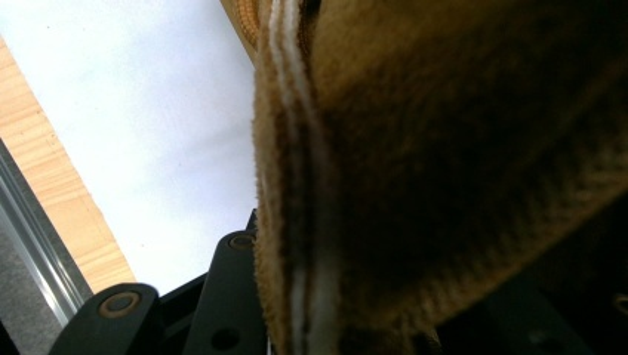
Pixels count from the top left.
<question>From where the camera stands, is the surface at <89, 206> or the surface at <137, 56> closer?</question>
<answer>Going with the surface at <137, 56>.</answer>
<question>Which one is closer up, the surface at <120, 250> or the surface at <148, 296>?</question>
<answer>The surface at <148, 296> is nearer the lens.</answer>
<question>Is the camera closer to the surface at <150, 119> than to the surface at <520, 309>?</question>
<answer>no</answer>
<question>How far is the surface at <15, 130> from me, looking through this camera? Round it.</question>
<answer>Roughly 19 centimetres from the viewpoint.</answer>
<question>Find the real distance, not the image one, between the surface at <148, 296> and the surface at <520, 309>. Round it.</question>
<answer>approx 8 centimetres</answer>
